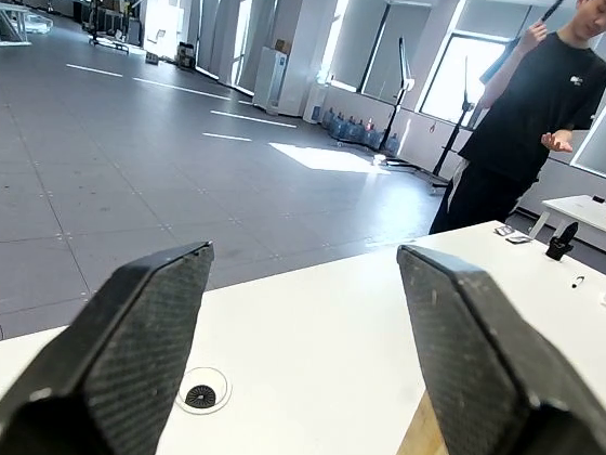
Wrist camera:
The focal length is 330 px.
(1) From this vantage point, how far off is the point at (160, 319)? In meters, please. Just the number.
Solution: 0.072
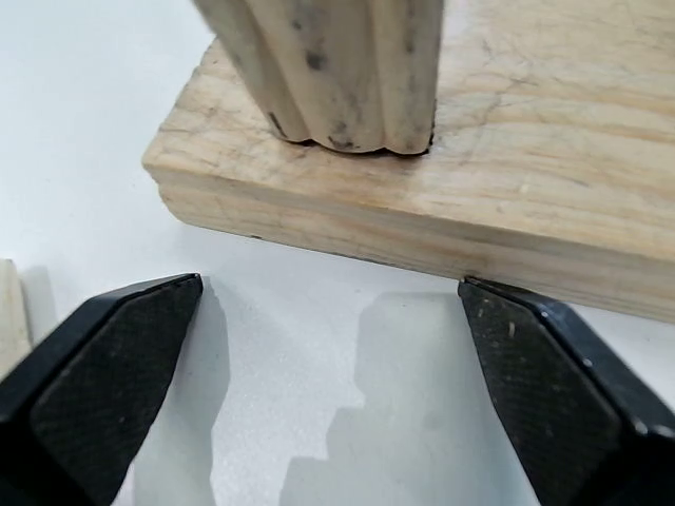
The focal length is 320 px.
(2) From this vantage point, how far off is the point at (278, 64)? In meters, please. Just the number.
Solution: 0.063
